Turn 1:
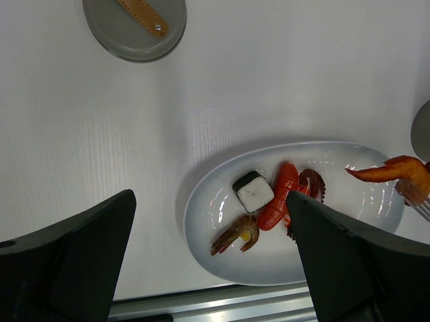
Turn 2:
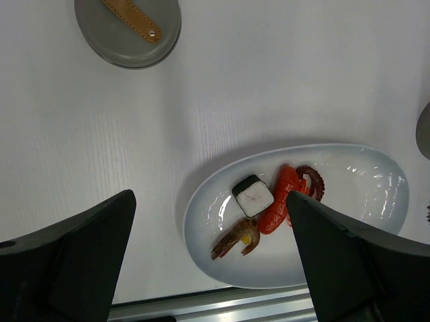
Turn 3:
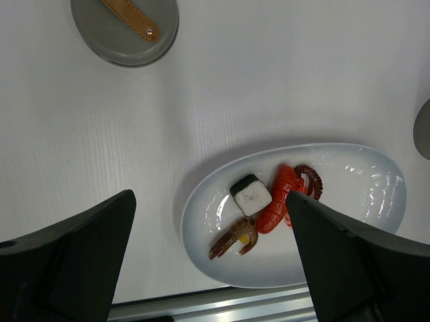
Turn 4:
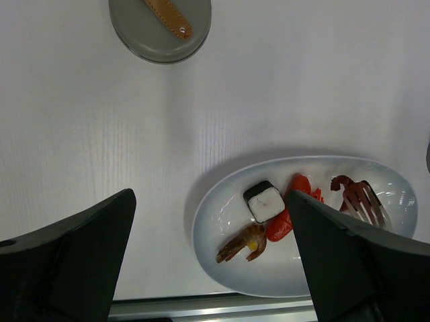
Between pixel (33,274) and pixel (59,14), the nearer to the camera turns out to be pixel (33,274).
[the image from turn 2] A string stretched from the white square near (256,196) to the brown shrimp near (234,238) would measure 66 mm.
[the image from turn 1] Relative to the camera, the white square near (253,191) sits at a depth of 324 mm.
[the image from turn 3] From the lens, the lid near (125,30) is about 267 mm away.
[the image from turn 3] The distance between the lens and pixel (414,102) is 375 mm.
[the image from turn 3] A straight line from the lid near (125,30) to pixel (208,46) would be 93 mm long.
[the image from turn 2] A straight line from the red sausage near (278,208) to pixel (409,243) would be 262 mm long.
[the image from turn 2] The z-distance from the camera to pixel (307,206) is 120 mm.
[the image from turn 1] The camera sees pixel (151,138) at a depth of 318 mm.
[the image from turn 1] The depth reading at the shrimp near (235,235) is 342 mm.
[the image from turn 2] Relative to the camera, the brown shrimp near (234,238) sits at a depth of 342 mm.
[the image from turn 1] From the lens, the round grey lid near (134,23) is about 273 mm away.
